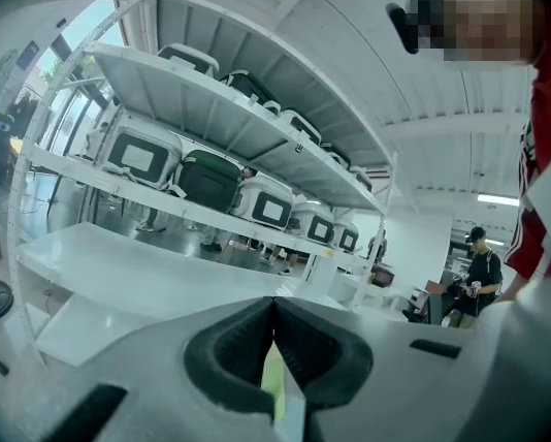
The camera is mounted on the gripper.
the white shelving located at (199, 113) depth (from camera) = 623 mm
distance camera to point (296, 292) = 1119 mm
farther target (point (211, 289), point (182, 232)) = Point (182, 232)
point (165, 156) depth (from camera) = 515 mm
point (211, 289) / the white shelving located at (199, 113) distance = 888 mm
